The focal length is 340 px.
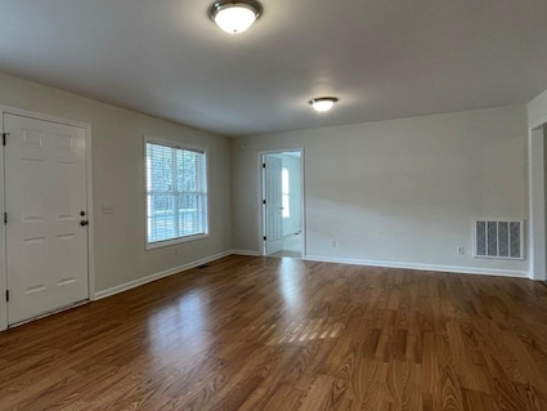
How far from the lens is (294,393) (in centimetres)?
214

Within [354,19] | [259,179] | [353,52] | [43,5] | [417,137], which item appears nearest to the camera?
[43,5]

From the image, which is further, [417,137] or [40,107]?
[417,137]

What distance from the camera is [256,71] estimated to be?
328cm

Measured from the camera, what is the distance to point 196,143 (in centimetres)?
586

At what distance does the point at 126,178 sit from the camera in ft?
14.3

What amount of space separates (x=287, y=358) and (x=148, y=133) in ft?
11.9

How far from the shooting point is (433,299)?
4.19m

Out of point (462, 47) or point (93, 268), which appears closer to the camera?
point (462, 47)

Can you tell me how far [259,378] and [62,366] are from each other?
145 cm

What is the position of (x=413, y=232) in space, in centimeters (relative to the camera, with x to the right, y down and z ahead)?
(217, 43, 579)

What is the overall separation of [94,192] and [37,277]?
1.15m

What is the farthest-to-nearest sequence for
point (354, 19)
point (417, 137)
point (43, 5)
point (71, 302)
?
point (417, 137)
point (71, 302)
point (354, 19)
point (43, 5)

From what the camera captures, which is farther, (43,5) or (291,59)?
(291,59)

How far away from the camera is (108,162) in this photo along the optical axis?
408 centimetres

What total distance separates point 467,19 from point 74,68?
3202 millimetres

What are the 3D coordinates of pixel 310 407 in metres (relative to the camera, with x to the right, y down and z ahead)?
(0.20, 1.17, 2.01)

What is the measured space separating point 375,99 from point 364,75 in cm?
104

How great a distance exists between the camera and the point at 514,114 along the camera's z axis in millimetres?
5260

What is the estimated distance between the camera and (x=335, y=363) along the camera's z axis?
2.56 meters

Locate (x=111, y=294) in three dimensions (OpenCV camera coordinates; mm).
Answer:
(-2083, 1136, 4066)

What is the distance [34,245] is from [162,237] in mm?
2046

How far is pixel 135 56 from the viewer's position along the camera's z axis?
8.98 feet
